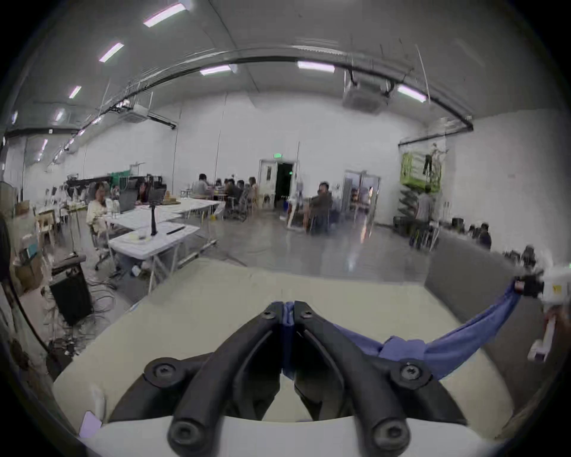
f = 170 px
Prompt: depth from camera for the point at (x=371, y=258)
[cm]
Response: 313.1 centimetres.

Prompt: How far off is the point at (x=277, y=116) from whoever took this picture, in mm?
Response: 6024 millimetres.

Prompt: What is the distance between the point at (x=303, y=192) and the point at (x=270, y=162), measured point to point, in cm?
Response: 183.7 centimetres.

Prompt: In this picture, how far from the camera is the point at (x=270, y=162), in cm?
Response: 656.6 centimetres.

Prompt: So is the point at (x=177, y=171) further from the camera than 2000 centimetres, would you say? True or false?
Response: False.

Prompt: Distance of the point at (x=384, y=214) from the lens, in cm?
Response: 672.4 centimetres.

